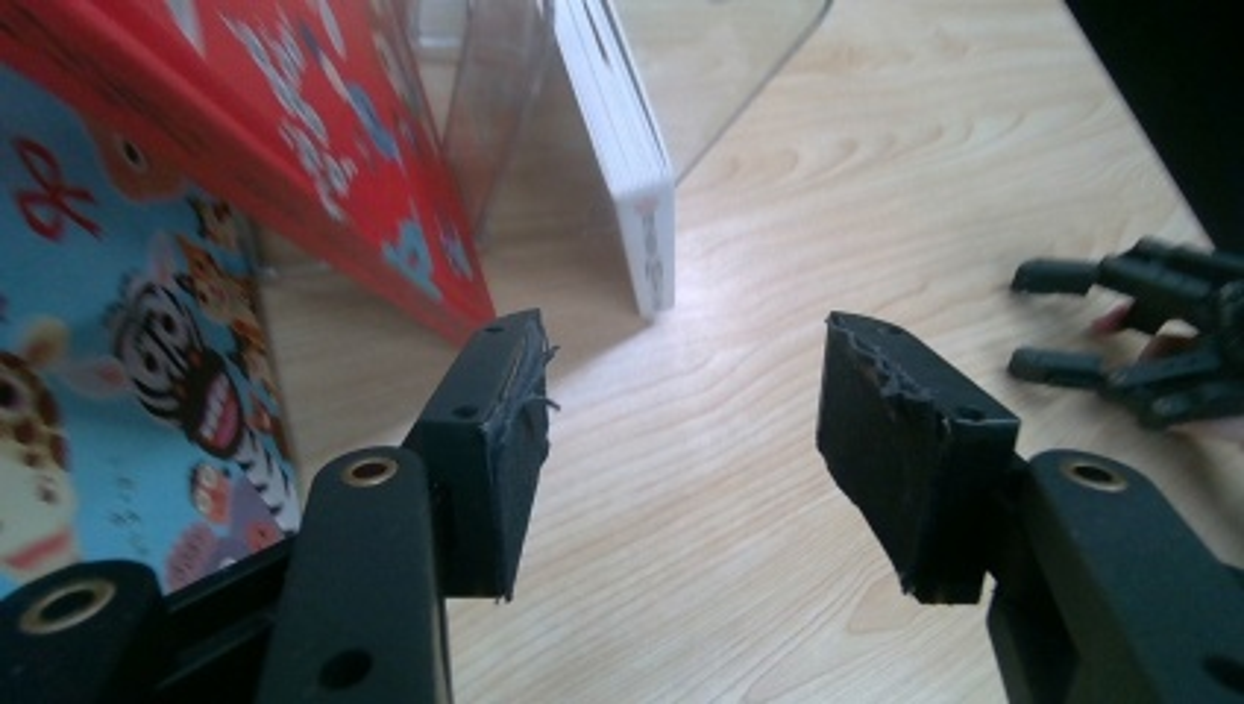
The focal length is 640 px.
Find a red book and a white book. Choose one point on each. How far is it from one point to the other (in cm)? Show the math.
Red book: at (291, 145), depth ≈ 12.2 cm
White book: at (623, 162), depth ≈ 15.2 cm
Difference in the image plane ≈ 6.4 cm
Depth difference = 15.2 - 12.2 = 3.0 cm
Total distance = √(difference in the image plane² + depth difference²) = √(6.4² + 3.0²) = 7.1 cm
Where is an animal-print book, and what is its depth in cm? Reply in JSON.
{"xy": [115, 365], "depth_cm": 13.9}
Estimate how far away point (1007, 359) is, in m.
0.368
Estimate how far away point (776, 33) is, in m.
0.199
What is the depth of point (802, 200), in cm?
34.5
